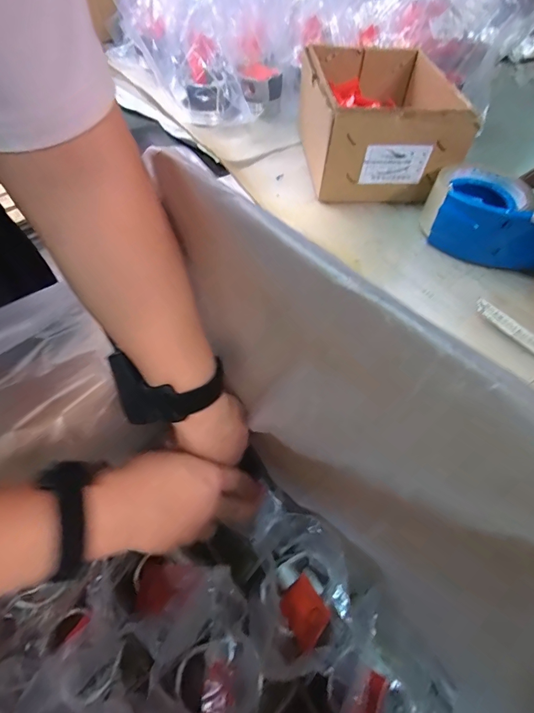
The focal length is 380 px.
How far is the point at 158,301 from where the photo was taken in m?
0.263

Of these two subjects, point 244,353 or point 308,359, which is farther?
point 244,353

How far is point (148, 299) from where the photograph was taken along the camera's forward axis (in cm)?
26.2

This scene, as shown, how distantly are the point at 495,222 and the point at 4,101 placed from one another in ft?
1.209

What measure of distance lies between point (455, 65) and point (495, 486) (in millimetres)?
681

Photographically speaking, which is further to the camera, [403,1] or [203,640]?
[403,1]

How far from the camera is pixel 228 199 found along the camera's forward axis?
8.07 inches

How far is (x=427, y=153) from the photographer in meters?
0.384

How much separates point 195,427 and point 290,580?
0.654 feet

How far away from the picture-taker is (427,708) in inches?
12.16

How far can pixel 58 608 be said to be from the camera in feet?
1.104

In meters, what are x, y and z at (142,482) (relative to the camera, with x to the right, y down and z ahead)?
(-0.089, 0.090, 0.273)

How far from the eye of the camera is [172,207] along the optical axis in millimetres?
259

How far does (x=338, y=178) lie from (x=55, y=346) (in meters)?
0.327

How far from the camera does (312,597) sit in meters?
0.373

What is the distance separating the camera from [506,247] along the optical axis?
0.360 meters

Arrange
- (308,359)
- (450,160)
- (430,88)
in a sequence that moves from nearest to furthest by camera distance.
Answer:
(308,359) → (450,160) → (430,88)

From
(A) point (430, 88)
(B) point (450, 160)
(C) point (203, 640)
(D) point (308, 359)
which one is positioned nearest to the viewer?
(D) point (308, 359)

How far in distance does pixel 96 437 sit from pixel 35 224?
193mm

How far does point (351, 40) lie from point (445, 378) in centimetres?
62.1

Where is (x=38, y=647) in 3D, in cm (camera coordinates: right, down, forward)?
(-19.7, 25.0, 32.8)

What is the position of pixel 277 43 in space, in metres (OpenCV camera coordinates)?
(0.015, -0.463, 0.565)

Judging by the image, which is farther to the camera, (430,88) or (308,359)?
(430,88)
